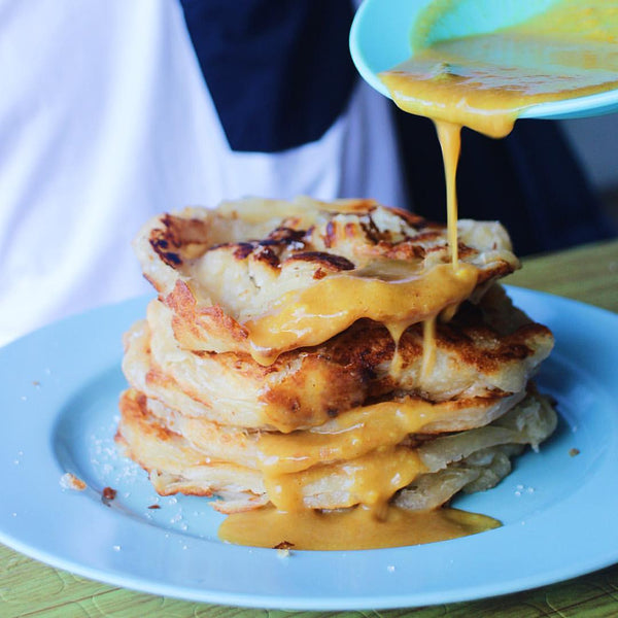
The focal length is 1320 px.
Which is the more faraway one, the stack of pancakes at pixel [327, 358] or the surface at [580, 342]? I think the surface at [580, 342].
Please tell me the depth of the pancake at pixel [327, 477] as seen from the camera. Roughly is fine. 41 cm, roughly.
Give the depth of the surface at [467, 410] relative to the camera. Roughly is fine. Depth: 41 cm.
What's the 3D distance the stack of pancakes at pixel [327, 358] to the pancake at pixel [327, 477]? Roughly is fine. Around 4 cm.
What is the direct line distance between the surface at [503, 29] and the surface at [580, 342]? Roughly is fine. Just about 13 cm.
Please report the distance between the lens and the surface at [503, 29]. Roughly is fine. 44 cm from the camera.
